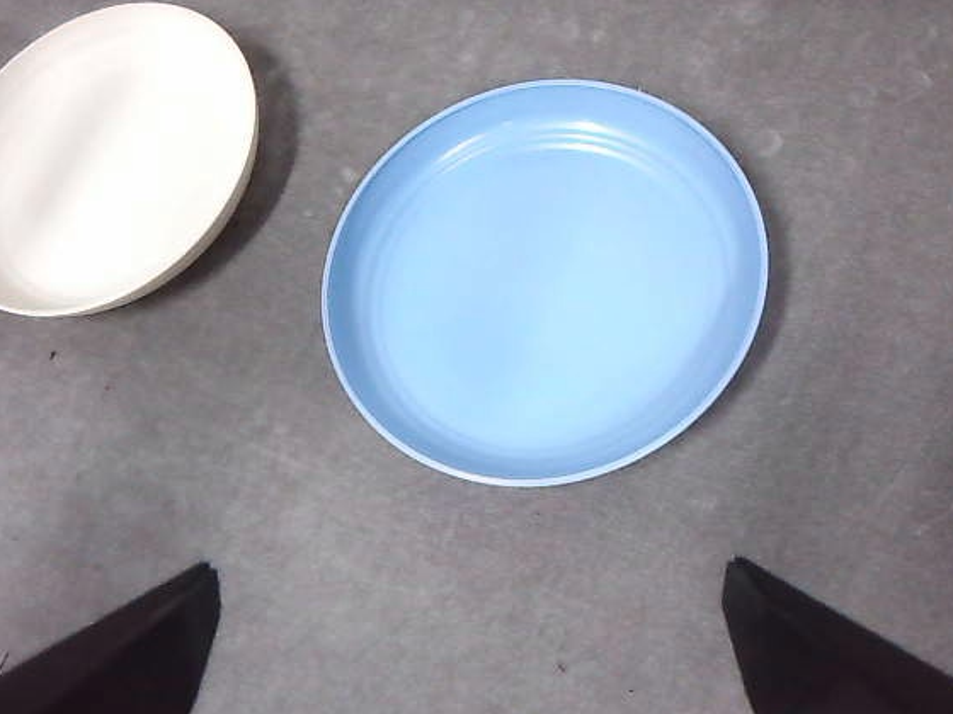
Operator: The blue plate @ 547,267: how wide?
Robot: 20 cm
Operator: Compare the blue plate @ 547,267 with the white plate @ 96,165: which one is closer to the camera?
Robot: the blue plate
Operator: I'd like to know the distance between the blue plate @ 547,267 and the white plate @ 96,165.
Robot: 28 cm
